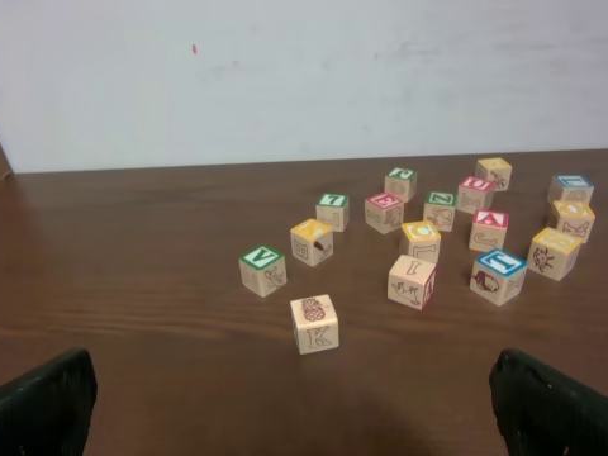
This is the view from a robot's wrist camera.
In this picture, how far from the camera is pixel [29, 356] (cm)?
32.0

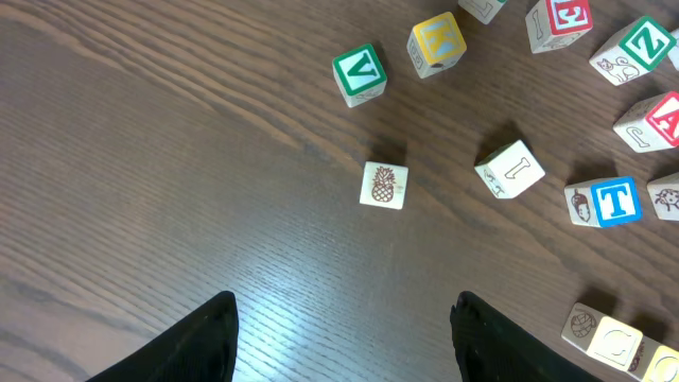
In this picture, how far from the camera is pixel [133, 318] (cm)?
27.4

